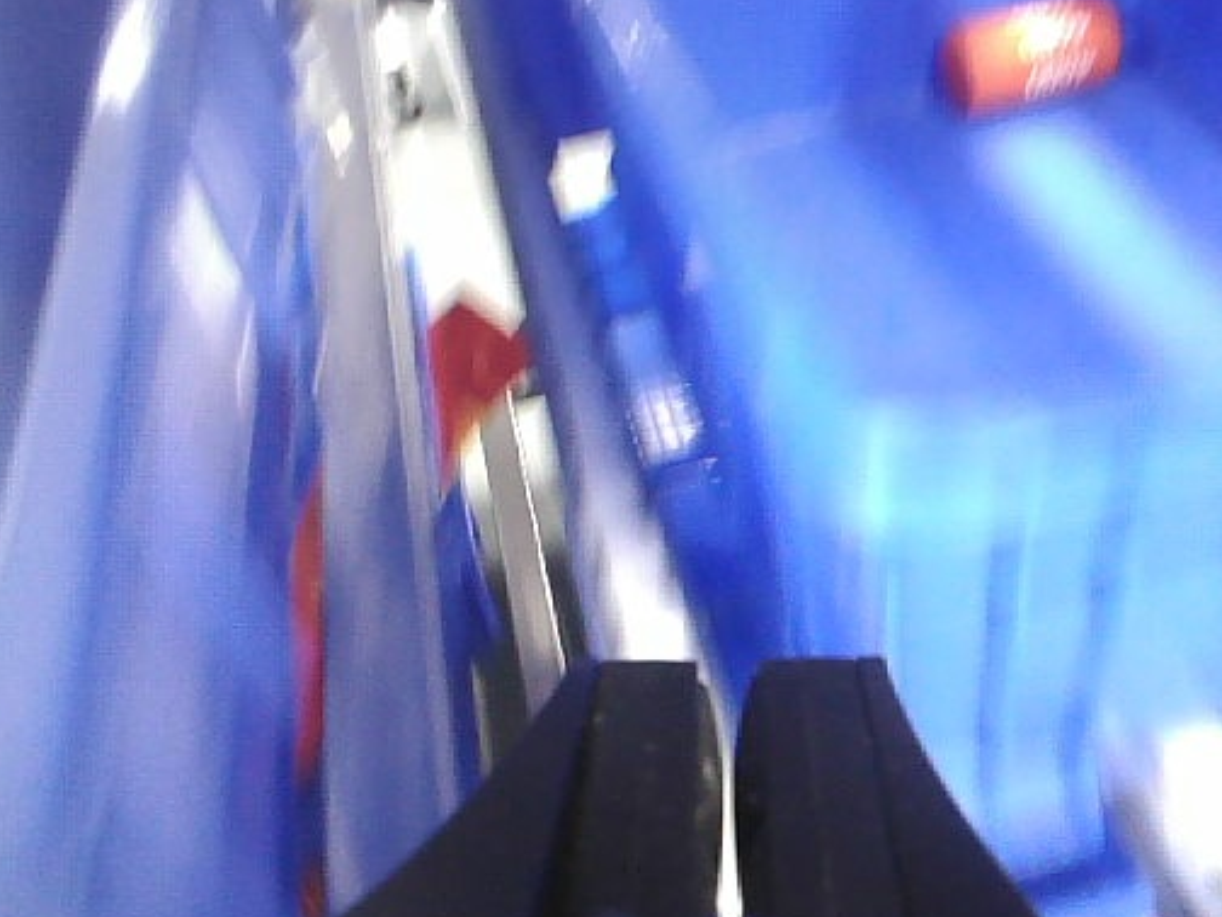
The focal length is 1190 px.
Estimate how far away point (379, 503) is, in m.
0.40
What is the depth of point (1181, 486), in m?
0.26
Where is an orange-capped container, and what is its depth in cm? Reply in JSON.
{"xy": [1046, 47], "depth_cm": 61.6}
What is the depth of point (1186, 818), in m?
0.34
